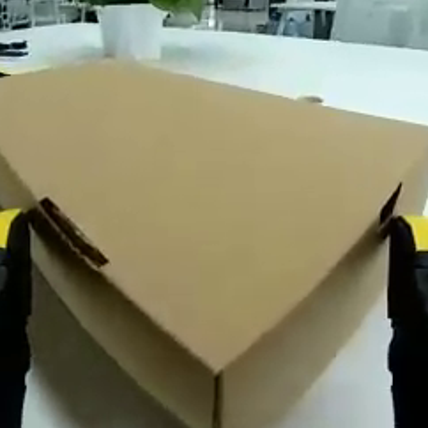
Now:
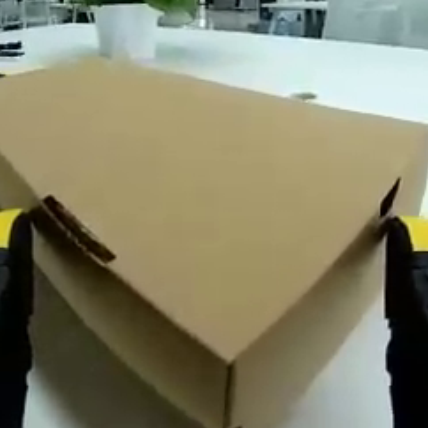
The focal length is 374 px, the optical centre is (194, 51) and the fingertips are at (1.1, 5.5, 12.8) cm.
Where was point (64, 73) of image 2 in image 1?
[68, 73]
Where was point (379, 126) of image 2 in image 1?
[384, 128]
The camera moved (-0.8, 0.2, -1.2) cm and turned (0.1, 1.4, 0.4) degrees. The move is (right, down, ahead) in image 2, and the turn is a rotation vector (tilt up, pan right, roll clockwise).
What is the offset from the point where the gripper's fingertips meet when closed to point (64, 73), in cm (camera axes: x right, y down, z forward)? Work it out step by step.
In image 1: (68, 73)
Lens distortion: small
With the camera's turn undone = (68, 73) rotated by (-0.1, -1.4, -0.4) degrees = (58, 75)
Disparity in x = 58 - 64 = -6 px, too small to triangulate
Depth ≈ 28.4 cm
Right of the camera ≈ -10.4 cm
Down from the camera ≈ 1.7 cm
From the fingertips = (right, down, depth) - fingertips = (-10.4, 1.7, 28.4) - (1.1, 5.5, 12.8) = (-11.5, -3.8, 15.6) cm
Would the fingertips close on that exact spot? no
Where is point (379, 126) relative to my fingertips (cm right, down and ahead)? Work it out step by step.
In image 1: (384, 128)
Lens distortion: too large to triangulate
Depth ≈ 15.8 cm
Right of the camera ≈ 8.7 cm
Down from the camera ≈ 3.5 cm
From the fingertips = (right, down, depth) - fingertips = (8.7, 3.5, 15.8) - (1.1, 5.5, 12.8) = (7.6, -2.0, 3.0) cm
Would the fingertips close on that exact spot? no
